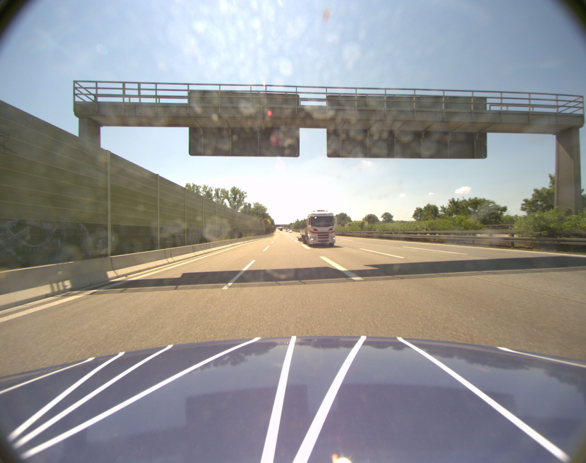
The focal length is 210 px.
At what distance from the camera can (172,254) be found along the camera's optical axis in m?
12.1

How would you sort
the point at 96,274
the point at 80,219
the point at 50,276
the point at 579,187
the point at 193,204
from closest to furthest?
1. the point at 50,276
2. the point at 96,274
3. the point at 80,219
4. the point at 579,187
5. the point at 193,204

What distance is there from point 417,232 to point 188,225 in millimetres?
23012

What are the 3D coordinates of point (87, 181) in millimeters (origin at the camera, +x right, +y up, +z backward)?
(-8924, 2235, -8877)

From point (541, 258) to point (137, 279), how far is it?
17.9 m

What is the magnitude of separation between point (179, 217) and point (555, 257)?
2313 cm

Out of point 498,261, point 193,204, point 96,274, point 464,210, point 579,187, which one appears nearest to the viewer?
point 96,274

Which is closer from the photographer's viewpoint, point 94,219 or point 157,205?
point 94,219

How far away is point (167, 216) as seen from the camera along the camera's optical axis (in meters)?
15.0

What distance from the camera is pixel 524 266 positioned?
8.02m

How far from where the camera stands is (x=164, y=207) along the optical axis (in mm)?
14758

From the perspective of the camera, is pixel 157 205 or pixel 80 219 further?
pixel 157 205

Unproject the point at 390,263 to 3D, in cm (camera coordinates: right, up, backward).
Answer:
(466, -141, -998)

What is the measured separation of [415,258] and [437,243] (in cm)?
1021

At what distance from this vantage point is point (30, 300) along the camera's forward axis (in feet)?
17.1

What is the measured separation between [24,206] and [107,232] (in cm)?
321

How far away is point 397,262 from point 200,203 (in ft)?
62.0

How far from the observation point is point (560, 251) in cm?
1091

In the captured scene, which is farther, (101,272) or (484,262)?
(484,262)

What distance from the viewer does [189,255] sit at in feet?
46.2

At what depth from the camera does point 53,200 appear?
7.54 meters

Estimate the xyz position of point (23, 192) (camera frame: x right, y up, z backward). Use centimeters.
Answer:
(-880, 134, -668)

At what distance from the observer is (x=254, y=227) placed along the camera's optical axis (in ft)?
155
